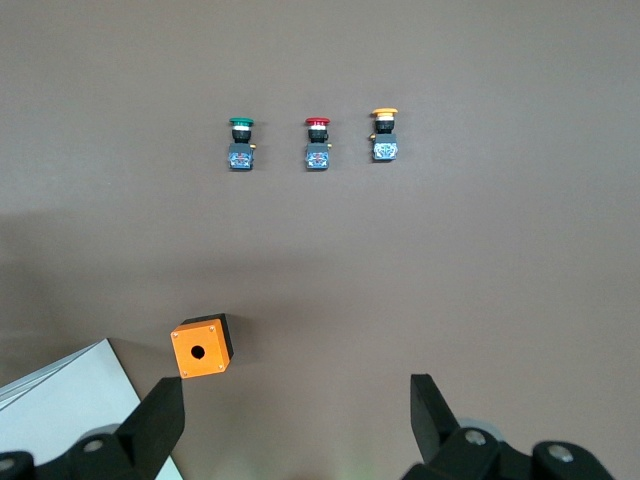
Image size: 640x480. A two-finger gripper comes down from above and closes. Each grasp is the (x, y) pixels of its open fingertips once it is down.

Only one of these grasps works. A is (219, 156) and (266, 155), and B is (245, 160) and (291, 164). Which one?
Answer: A

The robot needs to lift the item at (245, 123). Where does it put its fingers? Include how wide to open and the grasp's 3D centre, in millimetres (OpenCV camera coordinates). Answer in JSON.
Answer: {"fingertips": [[226, 143], [261, 146]], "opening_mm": 56, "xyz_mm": [-125, -155, 618]}

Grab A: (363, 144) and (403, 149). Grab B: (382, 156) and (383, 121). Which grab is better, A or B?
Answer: A

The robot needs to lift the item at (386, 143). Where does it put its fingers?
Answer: [[366, 147], [400, 147]]

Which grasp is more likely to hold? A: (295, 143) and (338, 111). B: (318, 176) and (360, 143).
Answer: A

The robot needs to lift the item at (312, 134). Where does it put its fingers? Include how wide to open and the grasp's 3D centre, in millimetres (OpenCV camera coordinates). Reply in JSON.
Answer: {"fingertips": [[301, 144], [333, 144]], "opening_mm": 50, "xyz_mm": [-7, -155, 617]}

